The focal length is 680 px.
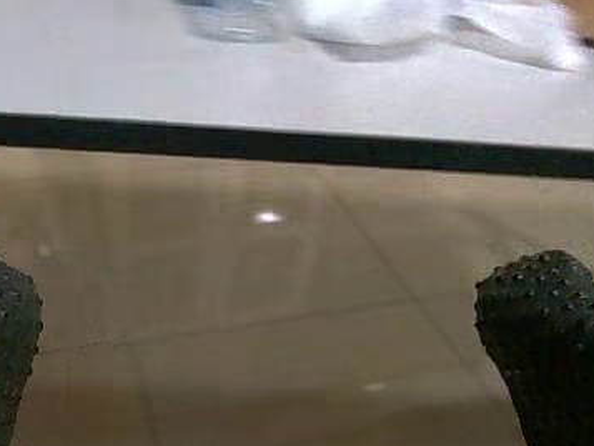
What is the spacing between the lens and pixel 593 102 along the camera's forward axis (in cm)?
34.0

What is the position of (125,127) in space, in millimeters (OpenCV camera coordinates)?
(-68, -38, 260)

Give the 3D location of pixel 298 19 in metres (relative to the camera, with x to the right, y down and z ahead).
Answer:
(0.000, -0.103, 0.341)

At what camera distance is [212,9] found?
1.142ft

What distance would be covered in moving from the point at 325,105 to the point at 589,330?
0.220 metres

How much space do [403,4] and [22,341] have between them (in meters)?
0.325

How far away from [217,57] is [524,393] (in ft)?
0.830

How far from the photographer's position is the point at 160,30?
32.9 centimetres

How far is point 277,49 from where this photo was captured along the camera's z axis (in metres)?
0.330

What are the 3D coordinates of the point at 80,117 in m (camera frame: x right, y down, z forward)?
(-0.085, -0.042, 0.255)

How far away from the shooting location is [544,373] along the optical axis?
90 mm

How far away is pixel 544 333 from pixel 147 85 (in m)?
0.228

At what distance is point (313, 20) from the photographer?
0.339m

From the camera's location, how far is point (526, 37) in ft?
1.212

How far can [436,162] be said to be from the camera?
29.1 cm

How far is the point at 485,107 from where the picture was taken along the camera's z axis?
1.033ft
